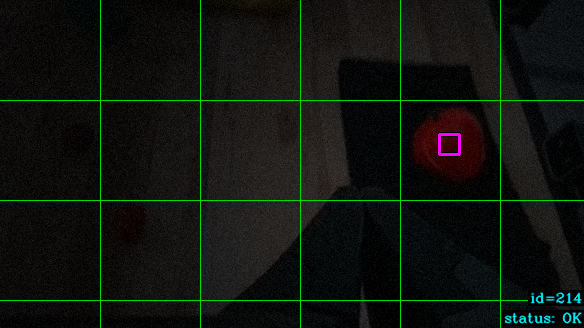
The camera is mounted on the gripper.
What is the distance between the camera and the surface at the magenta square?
0.425 m

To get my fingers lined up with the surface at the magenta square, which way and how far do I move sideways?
right: 0.094 m

